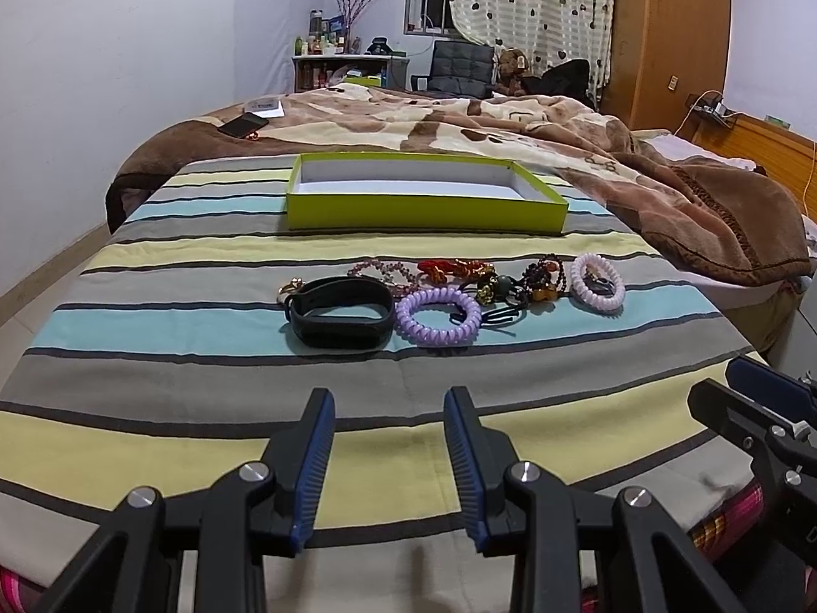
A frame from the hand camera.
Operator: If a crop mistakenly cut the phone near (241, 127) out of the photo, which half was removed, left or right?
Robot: left
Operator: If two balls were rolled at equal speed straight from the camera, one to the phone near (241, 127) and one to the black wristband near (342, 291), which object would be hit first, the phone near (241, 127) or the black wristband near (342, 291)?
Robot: the black wristband
